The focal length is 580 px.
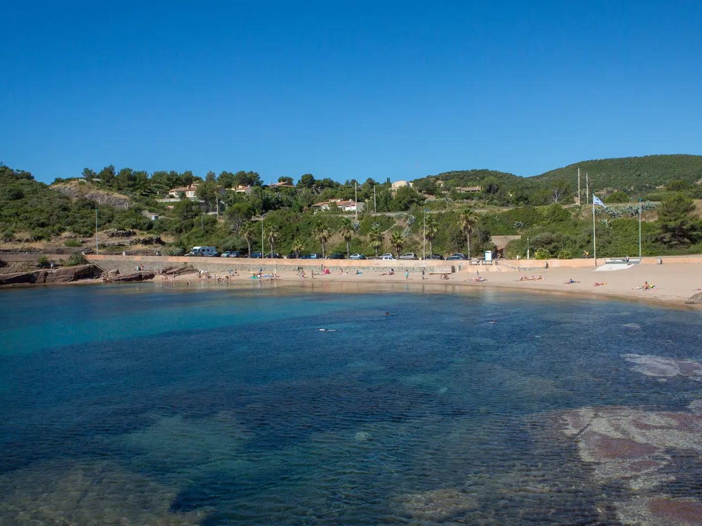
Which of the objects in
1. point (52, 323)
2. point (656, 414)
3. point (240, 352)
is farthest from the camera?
point (52, 323)

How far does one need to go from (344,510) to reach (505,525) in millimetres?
2893

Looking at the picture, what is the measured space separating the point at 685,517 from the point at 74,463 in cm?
1242

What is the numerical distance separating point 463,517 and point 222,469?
17.8 ft

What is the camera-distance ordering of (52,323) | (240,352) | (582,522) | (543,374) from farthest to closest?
(52,323), (240,352), (543,374), (582,522)

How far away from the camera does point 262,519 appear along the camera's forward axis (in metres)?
10.4

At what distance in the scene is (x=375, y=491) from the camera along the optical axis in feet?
36.9

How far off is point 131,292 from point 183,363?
37.5 m

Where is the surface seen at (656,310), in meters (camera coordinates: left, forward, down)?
(-17.98, 32.81, 2.81)

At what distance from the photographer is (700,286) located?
38.4m

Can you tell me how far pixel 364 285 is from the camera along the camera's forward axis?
5810 cm

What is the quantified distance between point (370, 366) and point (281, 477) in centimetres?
989

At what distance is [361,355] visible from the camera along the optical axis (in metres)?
24.0

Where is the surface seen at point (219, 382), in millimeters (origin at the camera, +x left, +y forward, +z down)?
(4493, 20217, 4125)

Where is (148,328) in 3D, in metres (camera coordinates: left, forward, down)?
(11.51, 33.87, 3.74)

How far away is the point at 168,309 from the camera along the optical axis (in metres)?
42.8

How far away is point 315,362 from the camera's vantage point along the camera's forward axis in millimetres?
23009

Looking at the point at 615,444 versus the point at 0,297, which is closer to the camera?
the point at 615,444

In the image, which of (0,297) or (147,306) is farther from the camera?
(0,297)

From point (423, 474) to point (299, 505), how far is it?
8.71 ft

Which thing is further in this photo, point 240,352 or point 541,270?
point 541,270

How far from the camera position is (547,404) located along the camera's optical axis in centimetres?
1597

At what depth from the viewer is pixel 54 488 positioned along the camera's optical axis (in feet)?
39.3
